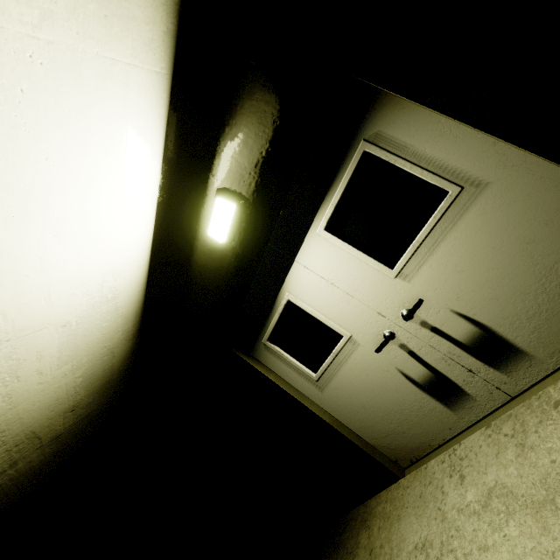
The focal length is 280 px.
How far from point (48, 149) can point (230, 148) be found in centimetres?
131

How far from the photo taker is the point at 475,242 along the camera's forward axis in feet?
6.61

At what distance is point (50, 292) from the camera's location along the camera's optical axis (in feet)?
7.31

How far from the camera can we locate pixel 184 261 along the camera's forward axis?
3334mm

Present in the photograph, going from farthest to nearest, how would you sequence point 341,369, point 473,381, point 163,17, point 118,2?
1. point 341,369
2. point 473,381
3. point 163,17
4. point 118,2

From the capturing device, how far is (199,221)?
3.00 meters

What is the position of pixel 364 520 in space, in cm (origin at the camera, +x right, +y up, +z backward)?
(97, -275, -321)

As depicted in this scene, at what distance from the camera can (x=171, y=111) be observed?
88.5 inches

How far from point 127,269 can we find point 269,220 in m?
1.52

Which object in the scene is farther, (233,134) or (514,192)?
(233,134)

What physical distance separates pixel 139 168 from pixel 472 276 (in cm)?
275

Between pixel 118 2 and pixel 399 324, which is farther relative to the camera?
pixel 399 324

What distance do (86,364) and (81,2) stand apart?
3.10 metres

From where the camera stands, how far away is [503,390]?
90.7 inches

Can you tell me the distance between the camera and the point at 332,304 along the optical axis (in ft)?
9.04

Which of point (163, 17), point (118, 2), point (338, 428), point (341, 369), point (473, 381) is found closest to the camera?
point (118, 2)

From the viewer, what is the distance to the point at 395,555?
243 cm

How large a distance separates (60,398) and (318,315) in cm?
294

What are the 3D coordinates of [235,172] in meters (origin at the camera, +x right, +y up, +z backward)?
(-0.41, 0.98, -2.57)

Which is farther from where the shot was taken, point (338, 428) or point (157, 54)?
point (338, 428)

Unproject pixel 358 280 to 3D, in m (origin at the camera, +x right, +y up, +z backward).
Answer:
(0.71, 0.00, -2.53)

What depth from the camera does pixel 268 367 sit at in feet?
11.5

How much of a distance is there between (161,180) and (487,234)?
2.67m
